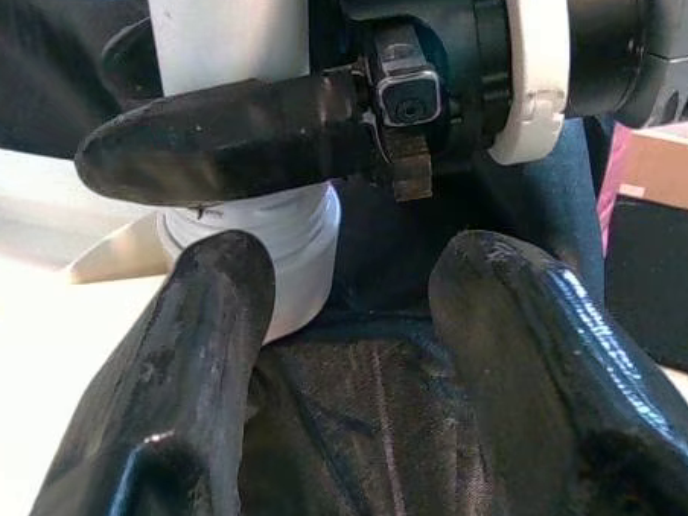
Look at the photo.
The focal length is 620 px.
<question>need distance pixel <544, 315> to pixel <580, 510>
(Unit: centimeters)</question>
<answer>2.0 centimeters or so.</answer>
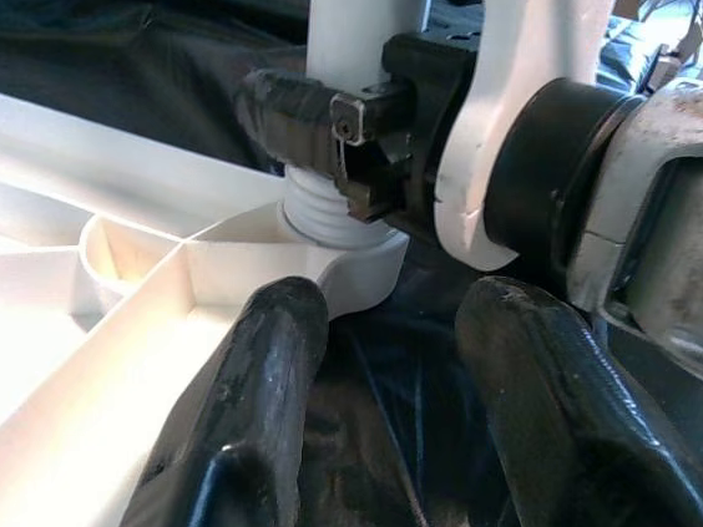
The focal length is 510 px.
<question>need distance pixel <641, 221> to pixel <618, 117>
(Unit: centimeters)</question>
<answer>2.1 centimeters or so.</answer>
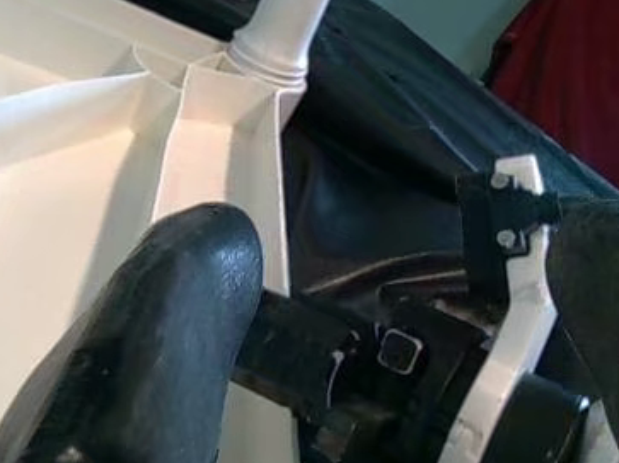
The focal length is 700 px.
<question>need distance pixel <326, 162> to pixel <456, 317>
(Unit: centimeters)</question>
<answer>28.6 centimeters or so.</answer>
